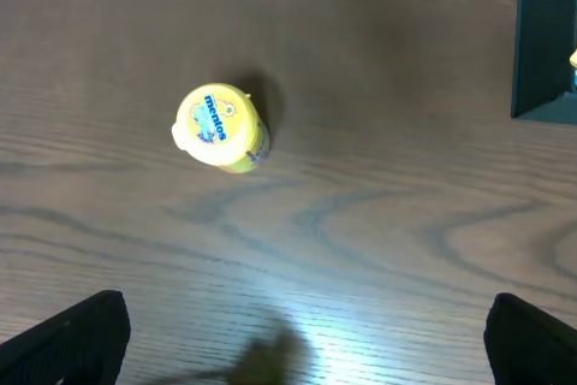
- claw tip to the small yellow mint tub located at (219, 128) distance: 0.188m
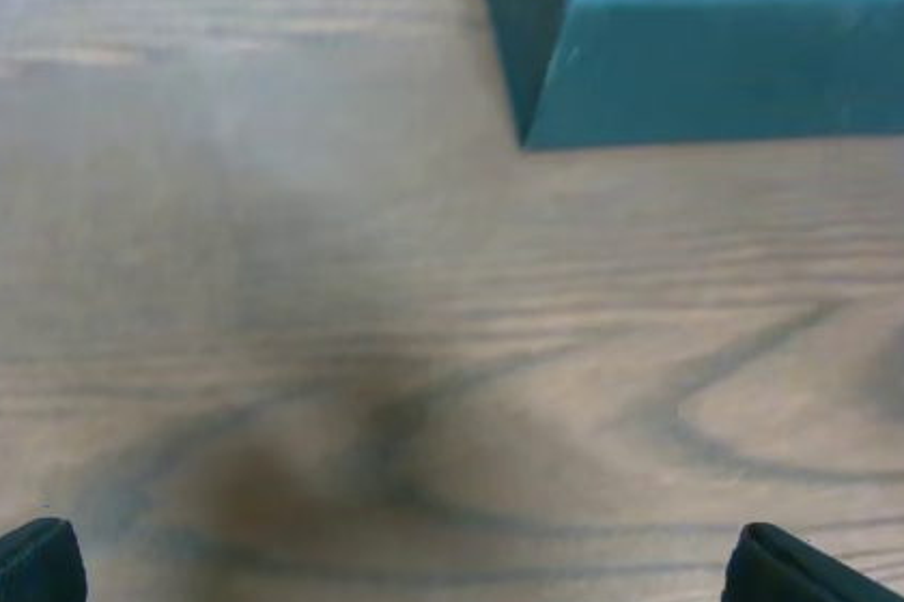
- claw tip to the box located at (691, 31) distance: 0.247m
